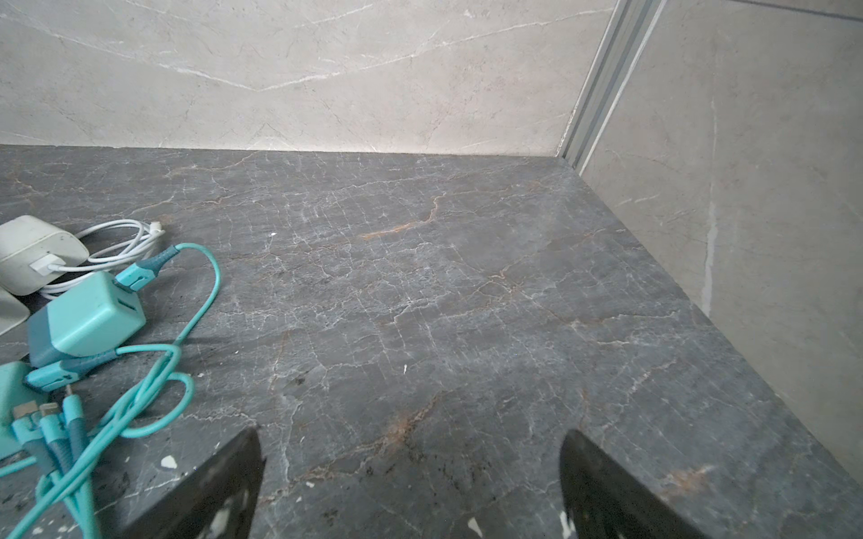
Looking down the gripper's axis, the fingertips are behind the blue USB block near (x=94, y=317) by 8.4 cm.
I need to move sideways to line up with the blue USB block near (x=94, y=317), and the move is 18.2 cm to the left.
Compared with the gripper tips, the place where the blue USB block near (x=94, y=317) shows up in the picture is higher.
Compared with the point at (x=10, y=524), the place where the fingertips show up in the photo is higher.
